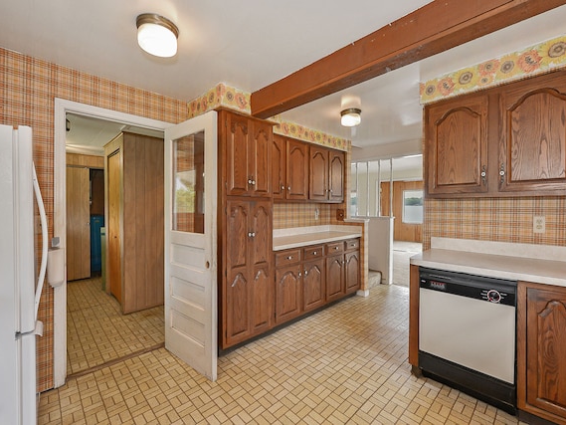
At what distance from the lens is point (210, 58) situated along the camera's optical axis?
76.8 inches

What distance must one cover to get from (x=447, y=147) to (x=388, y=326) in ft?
6.39

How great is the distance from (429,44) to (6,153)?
202 centimetres

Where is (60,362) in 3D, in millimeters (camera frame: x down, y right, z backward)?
(1096, -1621, -2052)

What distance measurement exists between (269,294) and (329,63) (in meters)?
2.06

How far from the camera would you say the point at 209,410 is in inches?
70.6

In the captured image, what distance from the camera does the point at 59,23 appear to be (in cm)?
162

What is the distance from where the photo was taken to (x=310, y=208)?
162 inches

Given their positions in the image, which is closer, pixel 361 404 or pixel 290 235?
pixel 361 404

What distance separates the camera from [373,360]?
2.34 metres

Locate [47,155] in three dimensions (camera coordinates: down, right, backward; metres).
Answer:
(-0.41, -1.68, -2.02)

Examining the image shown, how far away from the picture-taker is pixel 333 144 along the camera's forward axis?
398 centimetres

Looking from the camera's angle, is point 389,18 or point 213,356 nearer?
point 389,18

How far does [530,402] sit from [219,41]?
2.90 meters

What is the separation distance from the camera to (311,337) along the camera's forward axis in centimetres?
277

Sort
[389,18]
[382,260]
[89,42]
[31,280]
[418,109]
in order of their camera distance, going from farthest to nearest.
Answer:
[382,260], [418,109], [89,42], [389,18], [31,280]

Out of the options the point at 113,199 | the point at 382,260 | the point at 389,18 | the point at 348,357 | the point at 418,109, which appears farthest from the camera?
the point at 382,260

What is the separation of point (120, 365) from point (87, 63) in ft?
7.77

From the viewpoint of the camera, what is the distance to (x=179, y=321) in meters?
2.38

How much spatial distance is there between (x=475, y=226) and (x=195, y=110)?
8.96ft

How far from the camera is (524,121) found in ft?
6.09

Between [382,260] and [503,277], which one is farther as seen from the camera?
[382,260]

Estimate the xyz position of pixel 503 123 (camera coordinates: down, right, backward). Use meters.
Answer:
(-0.63, 1.58, -1.92)
